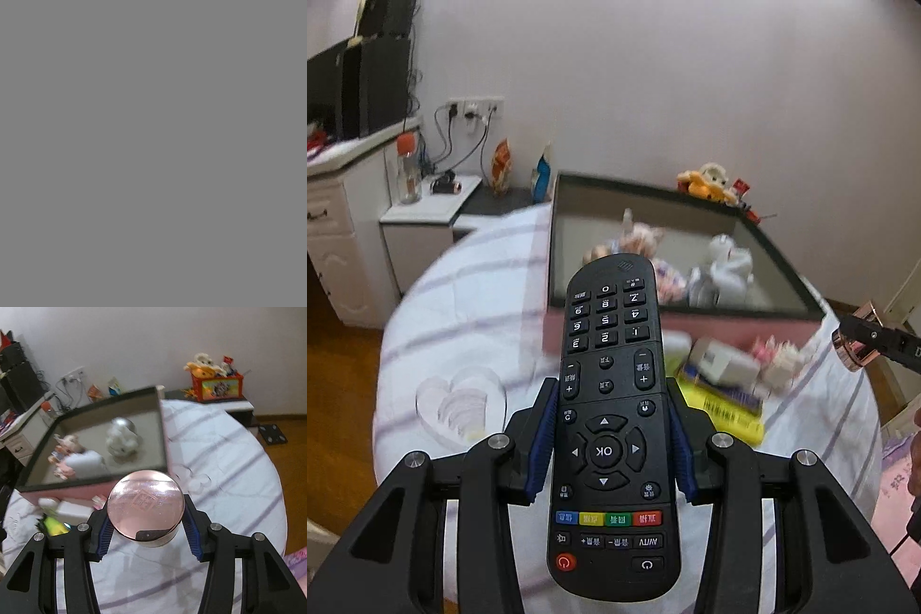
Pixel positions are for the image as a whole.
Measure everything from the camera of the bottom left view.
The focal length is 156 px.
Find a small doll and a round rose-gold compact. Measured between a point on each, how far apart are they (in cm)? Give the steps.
Small doll: at (65, 447), depth: about 27.2 cm
Round rose-gold compact: at (146, 505), depth: about 8.6 cm
Gap across the image: about 16.9 cm
Depth gap = 27.2 - 8.6 = 18.6 cm
Total distance = sqrt(gap across the image^2 + depth gap^2) = sqrt(16.9^2 + 18.6^2) = 25.1 cm
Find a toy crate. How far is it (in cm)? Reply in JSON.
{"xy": [217, 387], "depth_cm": 82.4}
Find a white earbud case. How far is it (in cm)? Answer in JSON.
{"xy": [49, 503], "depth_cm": 19.6}
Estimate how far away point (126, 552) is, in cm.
15.9
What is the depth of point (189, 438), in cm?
25.8
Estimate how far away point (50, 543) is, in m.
0.06
